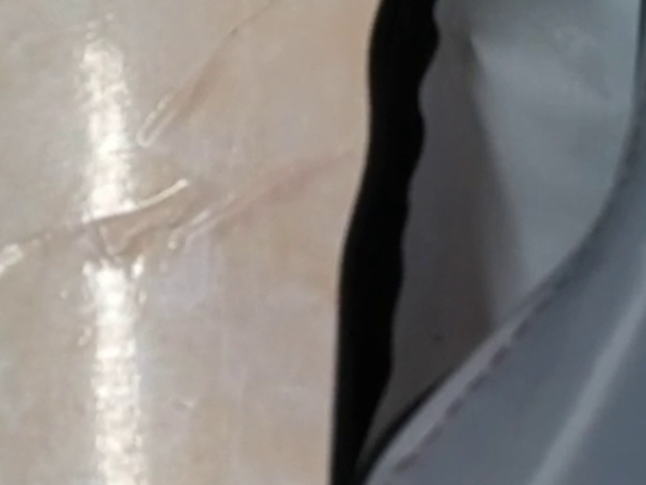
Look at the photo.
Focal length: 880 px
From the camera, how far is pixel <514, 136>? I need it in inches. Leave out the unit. 7.0
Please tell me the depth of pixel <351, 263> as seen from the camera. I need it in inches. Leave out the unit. 6.9
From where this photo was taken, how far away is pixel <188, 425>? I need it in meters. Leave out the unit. 0.170
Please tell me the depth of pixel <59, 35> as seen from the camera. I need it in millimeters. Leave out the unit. 209
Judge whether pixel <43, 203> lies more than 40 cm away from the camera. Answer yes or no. no
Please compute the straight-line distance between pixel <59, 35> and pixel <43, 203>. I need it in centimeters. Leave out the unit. 4.5
